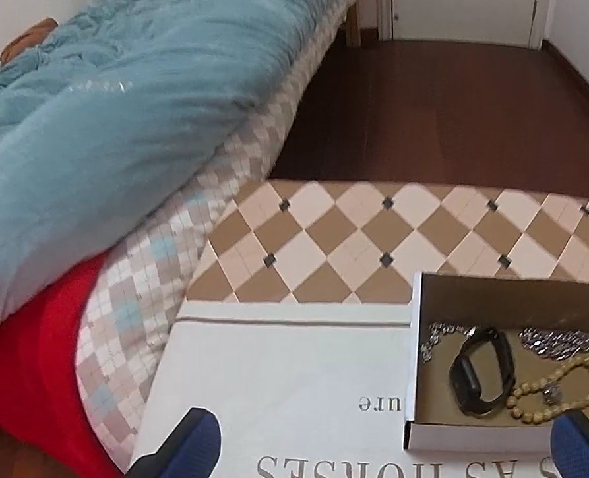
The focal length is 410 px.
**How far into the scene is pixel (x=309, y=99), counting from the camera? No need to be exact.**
1.64 m.

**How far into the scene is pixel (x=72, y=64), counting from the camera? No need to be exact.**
0.86 m.

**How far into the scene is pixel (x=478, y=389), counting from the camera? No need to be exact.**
0.25 m.

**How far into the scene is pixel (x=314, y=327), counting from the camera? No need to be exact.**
0.36 m.

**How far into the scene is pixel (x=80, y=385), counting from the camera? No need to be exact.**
0.34 m.

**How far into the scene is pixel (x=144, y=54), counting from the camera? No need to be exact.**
0.50 m.

